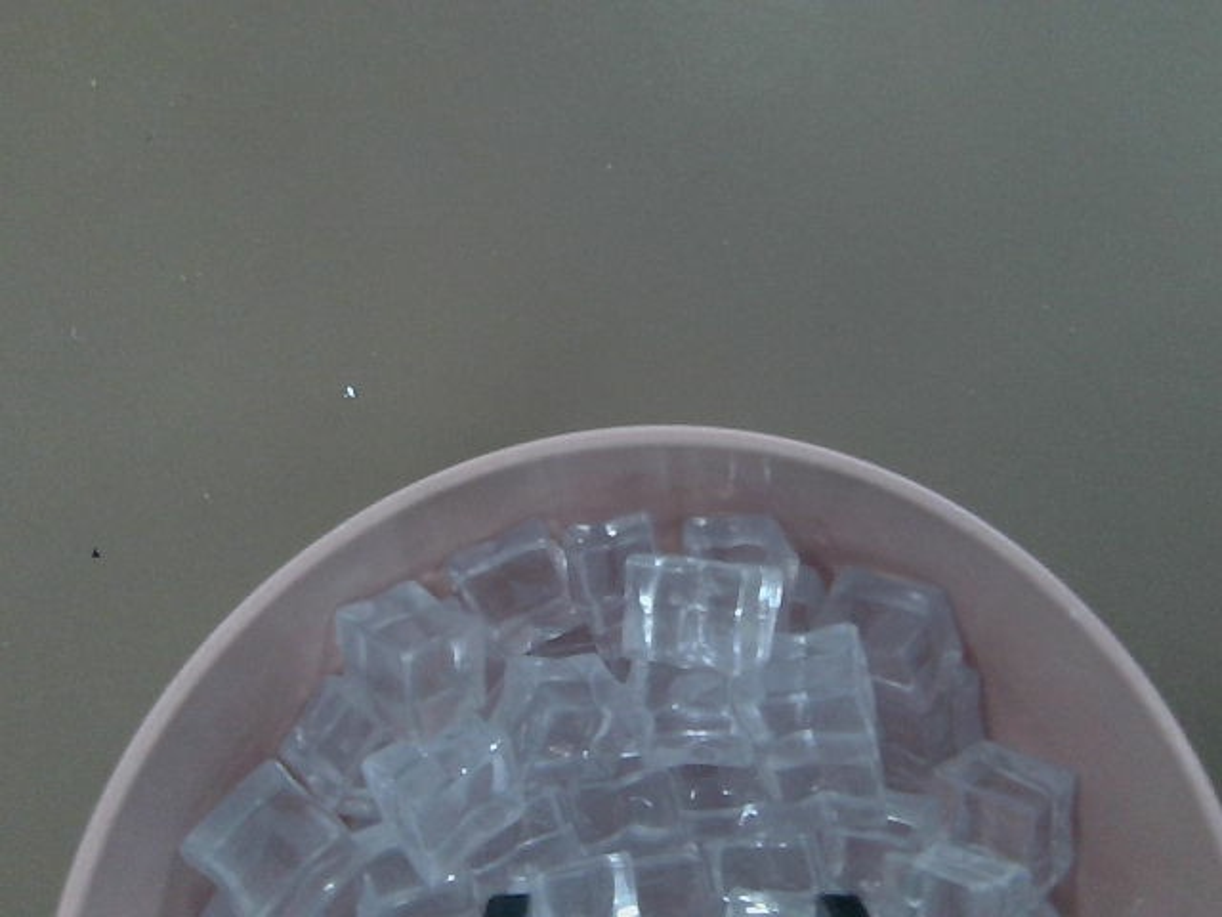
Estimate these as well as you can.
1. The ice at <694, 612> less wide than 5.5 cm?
Yes.
